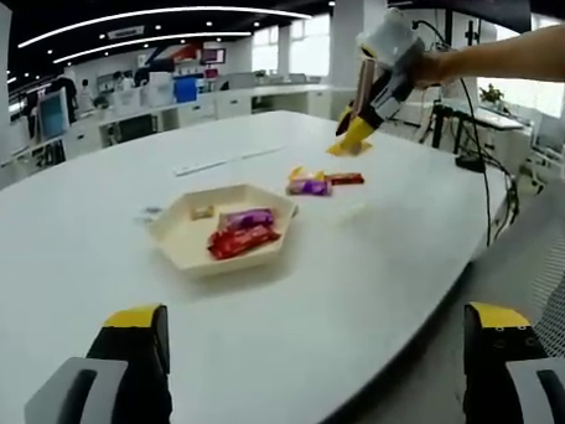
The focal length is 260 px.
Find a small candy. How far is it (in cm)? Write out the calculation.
Position in the image: (238, 221)
Opposite edges: (219, 223), (273, 215)
Span in the image = √((273 − 219)² + (223 − 215)²) = 55 px
Physical span ≈ 8.0 cm
Distance = focal length × physical span / span in the image = 260 × 8.0 / 55 = 37.8 cm
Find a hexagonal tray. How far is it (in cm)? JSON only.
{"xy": [180, 237], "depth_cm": 34.0}
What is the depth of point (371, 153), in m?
0.731
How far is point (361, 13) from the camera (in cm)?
345.5
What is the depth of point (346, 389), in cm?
16.9
